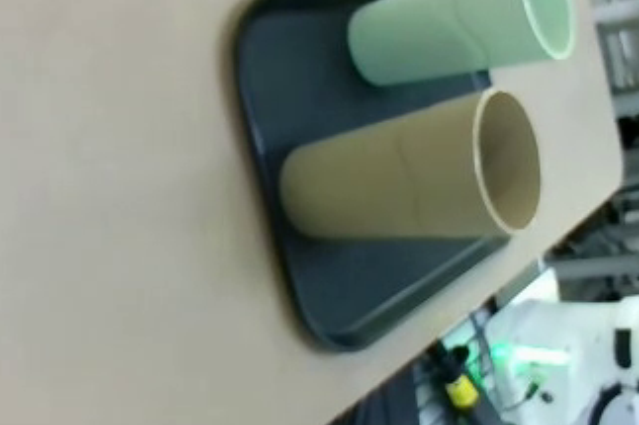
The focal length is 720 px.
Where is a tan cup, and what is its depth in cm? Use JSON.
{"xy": [446, 170], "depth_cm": 38.6}
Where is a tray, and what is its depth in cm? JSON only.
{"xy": [301, 87], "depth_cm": 51.4}
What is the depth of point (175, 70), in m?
0.43
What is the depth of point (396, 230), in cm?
43.9
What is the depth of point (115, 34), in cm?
39.9
